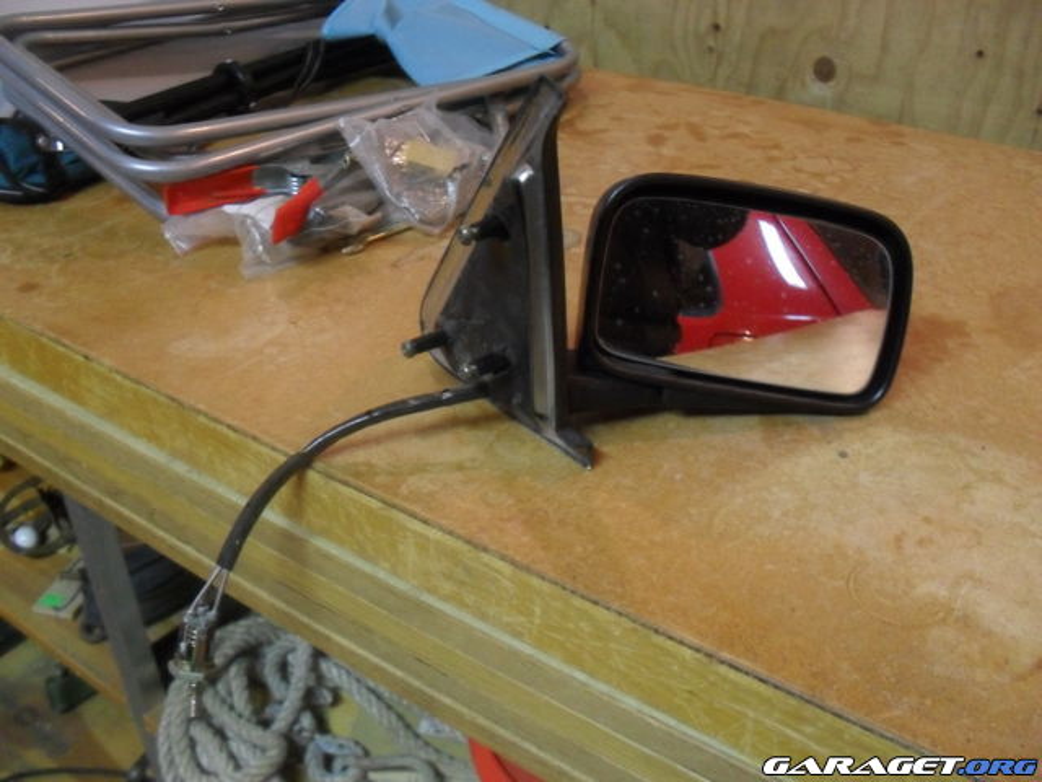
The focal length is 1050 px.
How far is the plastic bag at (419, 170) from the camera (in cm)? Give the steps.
Opposite edges: (345, 141), (497, 141)
Actual size ≈ 13.2 cm
Size in the image = 497 − 345 = 152 px
Distance from the camera = focal length × actual size / size in the image = 1050 × 13.2 / 152 = 91.2 cm
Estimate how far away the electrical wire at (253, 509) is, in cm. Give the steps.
Opposite edges: (471, 382), (182, 678)
Actual size ≈ 24.0 cm
Size in the image = √((471 − 182)² + (678 − 382)²) = 414 px
Distance from the camera = focal length × actual size / size in the image = 1050 × 24.0 / 414 = 60.9 cm
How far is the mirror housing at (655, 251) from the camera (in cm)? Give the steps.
Opposite edges: (461, 219), (890, 390)
Actual size ≈ 25.6 cm
Size in the image = √((890 − 461)² + (390 − 219)²) = 462 px
Distance from the camera = focal length × actual size / size in the image = 1050 × 25.6 / 462 = 58.2 cm
